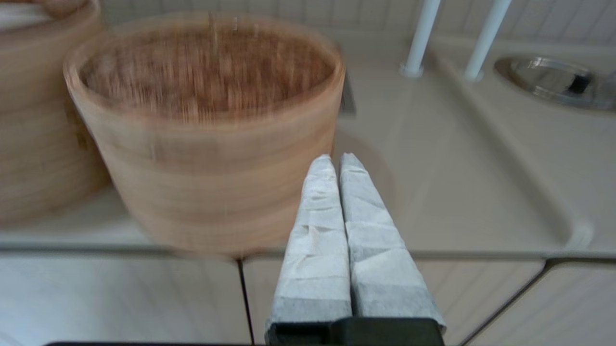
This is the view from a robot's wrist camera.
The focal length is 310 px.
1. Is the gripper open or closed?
The gripper is closed or very nearly closed, with its two fingers side by side.
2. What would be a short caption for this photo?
Wooden tubs on a pale counter
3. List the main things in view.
Two wooden tubs, pale counter, white posts, round metal object, gripper fingers
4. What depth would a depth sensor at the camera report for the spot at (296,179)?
about 32.1 centimetres
